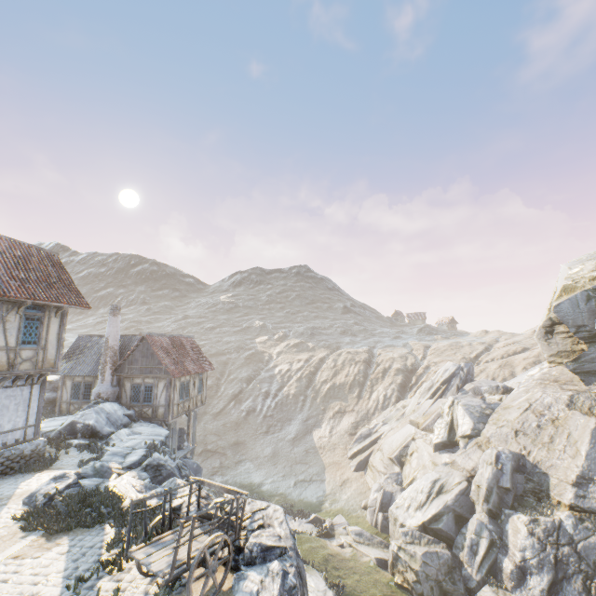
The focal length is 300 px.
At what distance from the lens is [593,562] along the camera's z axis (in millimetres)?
13859

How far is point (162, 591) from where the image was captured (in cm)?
612

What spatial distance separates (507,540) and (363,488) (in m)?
14.3

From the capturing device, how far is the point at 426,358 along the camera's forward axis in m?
55.3

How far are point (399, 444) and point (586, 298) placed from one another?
66.7 feet

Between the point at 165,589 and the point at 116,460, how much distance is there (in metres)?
8.50

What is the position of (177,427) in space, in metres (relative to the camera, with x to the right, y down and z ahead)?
(-8.87, 9.56, 21.92)

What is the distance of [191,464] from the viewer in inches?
915

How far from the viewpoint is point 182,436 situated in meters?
24.7

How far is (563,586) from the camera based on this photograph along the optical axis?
45.8 ft

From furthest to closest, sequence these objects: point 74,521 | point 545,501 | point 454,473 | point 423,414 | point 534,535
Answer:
point 423,414
point 454,473
point 545,501
point 534,535
point 74,521

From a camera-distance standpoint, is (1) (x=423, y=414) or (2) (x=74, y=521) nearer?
(2) (x=74, y=521)

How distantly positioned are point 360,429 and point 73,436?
31789mm

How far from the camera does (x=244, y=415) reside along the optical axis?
44094 mm

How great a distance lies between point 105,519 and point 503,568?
774 inches

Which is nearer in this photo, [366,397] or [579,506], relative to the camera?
[579,506]

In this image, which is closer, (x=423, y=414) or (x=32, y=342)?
(x=32, y=342)

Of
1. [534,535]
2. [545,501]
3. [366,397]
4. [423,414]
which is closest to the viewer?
[534,535]

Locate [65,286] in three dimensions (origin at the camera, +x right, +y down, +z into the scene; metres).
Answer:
(-11.54, -0.58, 14.80)

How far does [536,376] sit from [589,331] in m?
6.46

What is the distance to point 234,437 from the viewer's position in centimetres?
4019

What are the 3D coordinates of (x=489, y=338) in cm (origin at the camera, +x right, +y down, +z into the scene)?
(3921, 830, 6106)

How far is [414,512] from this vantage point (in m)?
20.8
